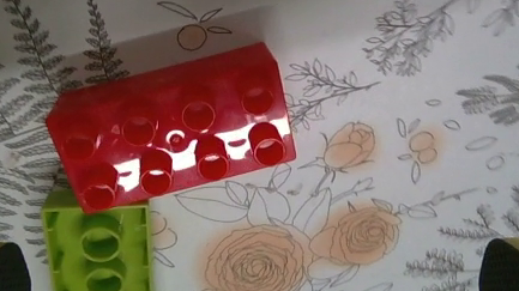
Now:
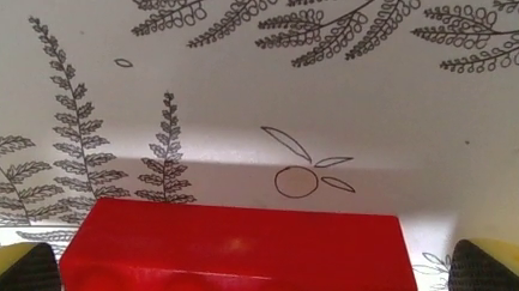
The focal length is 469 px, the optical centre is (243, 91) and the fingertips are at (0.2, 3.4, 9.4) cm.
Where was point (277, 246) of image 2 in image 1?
[188, 72]
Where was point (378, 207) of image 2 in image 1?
[249, 40]
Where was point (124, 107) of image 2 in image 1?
[61, 16]
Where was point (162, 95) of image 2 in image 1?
out of view
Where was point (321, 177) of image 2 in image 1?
[207, 28]
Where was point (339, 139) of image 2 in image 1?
out of view
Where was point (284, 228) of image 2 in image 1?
[192, 66]
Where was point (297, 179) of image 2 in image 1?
[192, 34]
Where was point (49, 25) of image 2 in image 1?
out of view
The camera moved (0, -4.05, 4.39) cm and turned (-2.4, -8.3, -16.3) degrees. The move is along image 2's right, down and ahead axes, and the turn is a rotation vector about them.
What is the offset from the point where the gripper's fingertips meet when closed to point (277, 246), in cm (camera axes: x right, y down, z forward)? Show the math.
In image 1: (188, 72)
Lens distortion: small
Corrected for the turn = (188, 72) rotated by (2.4, 8.3, 16.3) degrees = (266, 48)
Disparity in y = 48 - 246 = -198 px
Pixels from centre = 48 - 91 = -43 px
Depth = (focal length * move down - pixels from centre * move ahead) / disparity = (469 * (-4.05) - (-43) * 4.39) / (-198) = (-1899.45 - (-188.77)) / (-198) = -1710.68 / (-198) = 8.6 cm
Right of the camera = (x - centre x) * depth / focal length = (277 - 243) * 8.6 / 469 = 0.6 cm
Down from the camera = (y - centre y) * depth / focal length = (246 - 91) * 8.6 / 469 = 2.8 cm
Offset = (right, down, depth) - fingertips = (0.6, 2.8, 8.6) - (0.2, 3.4, 9.4) = (0.4, -0.6, -0.8) cm
Is that point where the fingertips would close? yes
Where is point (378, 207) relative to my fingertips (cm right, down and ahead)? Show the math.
In image 1: (249, 40)
Lens distortion: small
Corrected for the turn = (249, 40) rotated by (2.4, 8.3, 16.3) degrees = (334, 33)
Disparity in y = 33 - 207 = -174 px
Pixels from centre = 33 - 91 = -58 px
Depth = (focal length * move down - pixels from centre * move ahead) / disparity = (469 * (-4.05) - (-58) * 4.39) / (-174) = (-1899.45 - (-254.62)) / (-174) = -1644.83 / (-174) = 9.5 cm
Right of the camera = (x - centre x) * depth / focal length = (378 - 243) * 9.5 / 469 = 2.7 cm
Down from the camera = (y - centre y) * depth / focal length = (207 - 91) * 9.5 / 469 = 2.3 cm
Offset = (right, down, depth) - fingertips = (2.7, 2.3, 9.5) - (0.2, 3.4, 9.4) = (2.5, -1.1, 0.1) cm
Is that point where the fingertips would close? maybe
